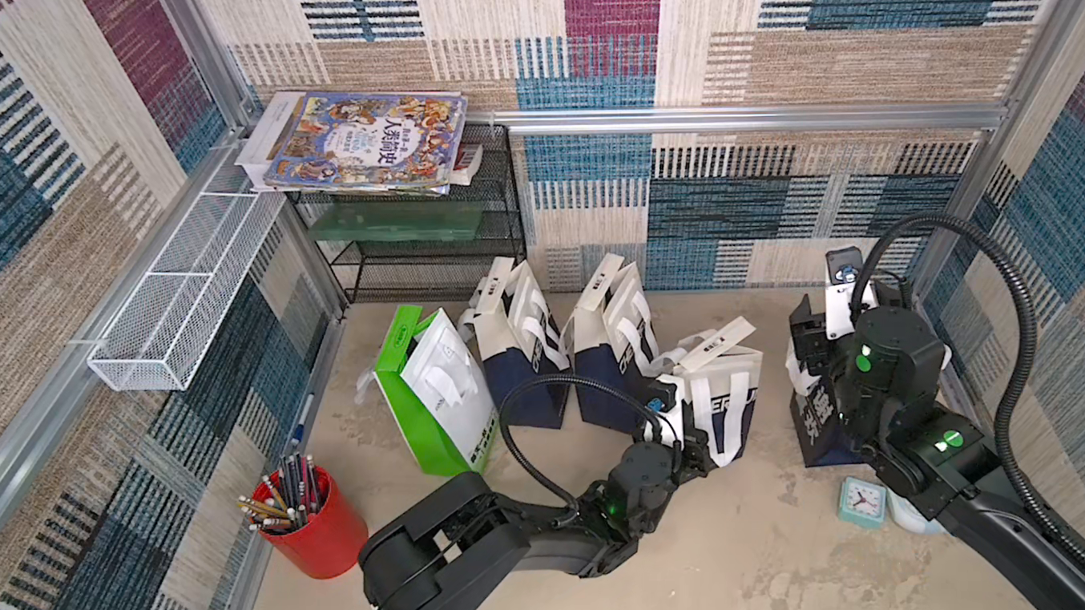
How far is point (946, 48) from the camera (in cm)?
90.0
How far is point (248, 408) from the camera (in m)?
0.969
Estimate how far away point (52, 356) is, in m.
0.625
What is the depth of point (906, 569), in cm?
88.1
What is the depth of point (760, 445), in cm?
102.5
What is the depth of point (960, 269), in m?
1.134
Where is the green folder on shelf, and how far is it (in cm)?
(349, 220), 100.2 cm
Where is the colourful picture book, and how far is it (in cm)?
(364, 140), 81.7 cm
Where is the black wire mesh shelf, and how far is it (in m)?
(375, 271), 1.216 m
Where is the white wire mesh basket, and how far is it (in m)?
(162, 334), 0.720 m
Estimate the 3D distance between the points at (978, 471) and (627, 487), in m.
0.327
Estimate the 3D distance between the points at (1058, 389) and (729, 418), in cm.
50.4
